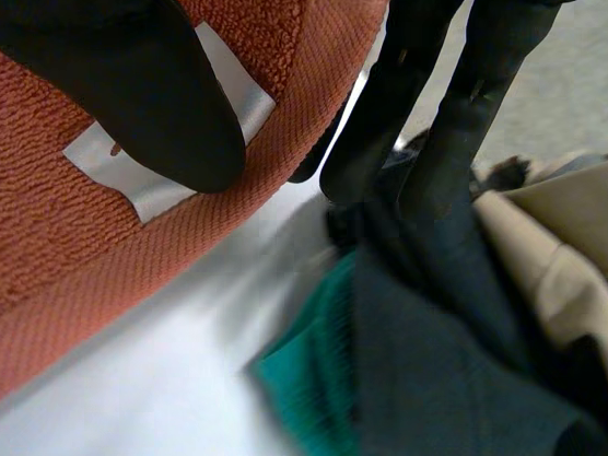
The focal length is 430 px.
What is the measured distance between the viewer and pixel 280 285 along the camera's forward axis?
0.238 meters

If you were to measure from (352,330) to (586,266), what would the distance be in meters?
0.079

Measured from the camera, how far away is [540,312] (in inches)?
5.53

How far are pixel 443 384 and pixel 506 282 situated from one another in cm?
4.2

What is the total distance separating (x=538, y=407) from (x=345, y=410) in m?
0.062

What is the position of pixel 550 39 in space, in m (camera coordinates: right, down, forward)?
(0.268, -0.205, 0.468)

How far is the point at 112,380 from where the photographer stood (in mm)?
147

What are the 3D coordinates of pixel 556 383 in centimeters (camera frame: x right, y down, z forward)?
(7.8, 4.8, 13.7)

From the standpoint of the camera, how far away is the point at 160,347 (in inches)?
6.55

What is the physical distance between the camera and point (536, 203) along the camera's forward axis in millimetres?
157

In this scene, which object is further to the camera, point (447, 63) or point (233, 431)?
point (447, 63)

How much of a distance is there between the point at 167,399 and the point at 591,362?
14.1cm

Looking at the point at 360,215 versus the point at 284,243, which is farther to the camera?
the point at 284,243

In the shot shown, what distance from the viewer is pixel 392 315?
144mm

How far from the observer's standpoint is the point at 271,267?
0.782 ft

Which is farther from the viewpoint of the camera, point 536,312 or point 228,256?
point 228,256

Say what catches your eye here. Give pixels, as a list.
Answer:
- towel (44, 254)

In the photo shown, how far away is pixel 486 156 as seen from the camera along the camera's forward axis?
1.770 feet
